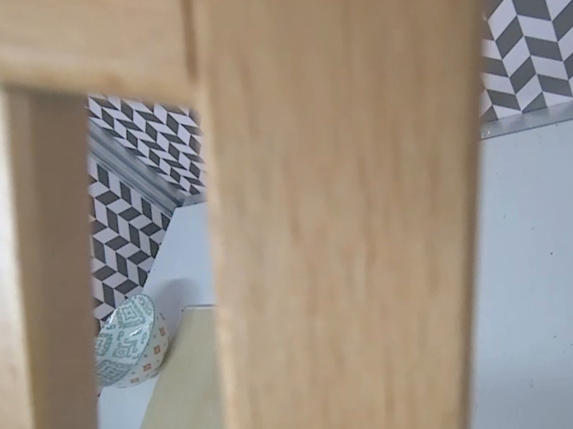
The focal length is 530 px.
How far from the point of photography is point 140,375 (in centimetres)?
62.5

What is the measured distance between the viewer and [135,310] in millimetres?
675

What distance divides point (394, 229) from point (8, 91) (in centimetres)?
3.7

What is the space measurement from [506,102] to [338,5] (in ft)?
1.717

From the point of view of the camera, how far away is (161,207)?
0.845 metres

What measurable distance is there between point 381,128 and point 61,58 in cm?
2.7

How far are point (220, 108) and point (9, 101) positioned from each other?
0.022 metres

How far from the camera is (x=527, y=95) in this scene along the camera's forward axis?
1.653 ft

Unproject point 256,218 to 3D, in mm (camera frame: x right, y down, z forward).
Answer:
(-2, 1, 45)

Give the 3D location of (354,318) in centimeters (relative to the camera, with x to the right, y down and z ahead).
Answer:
(0.6, 0.9, 4.5)

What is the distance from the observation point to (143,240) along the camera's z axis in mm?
820

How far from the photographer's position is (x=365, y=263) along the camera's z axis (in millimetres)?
45

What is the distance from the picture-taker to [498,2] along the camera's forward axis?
1.467 feet

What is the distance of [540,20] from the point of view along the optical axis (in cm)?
44.5

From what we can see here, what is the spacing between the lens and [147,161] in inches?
32.29

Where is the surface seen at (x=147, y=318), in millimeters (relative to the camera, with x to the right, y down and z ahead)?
(-170, 125, 658)
